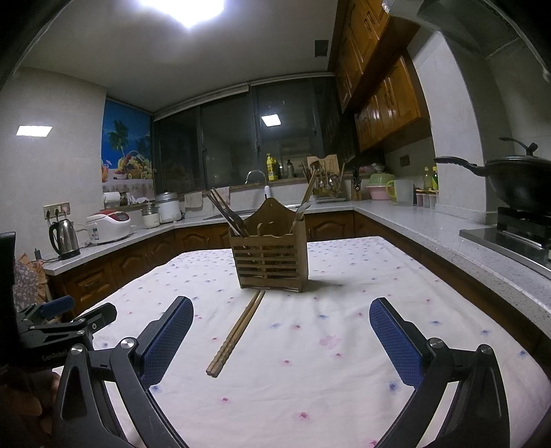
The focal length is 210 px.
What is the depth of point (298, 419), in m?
0.138
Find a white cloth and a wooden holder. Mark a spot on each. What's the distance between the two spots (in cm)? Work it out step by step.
White cloth: at (309, 375), depth ≈ 19.4 cm
Wooden holder: at (274, 260), depth ≈ 40.6 cm
Difference in the image plane ≈ 11.3 cm
Depth difference = 40.6 − 19.4 = 21.2 cm
Straight-line distance = √(difference in the image plane² + depth difference²) = √(11.3² + 21.2²) = 24.0 cm
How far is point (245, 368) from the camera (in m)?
0.214
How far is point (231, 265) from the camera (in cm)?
60.0
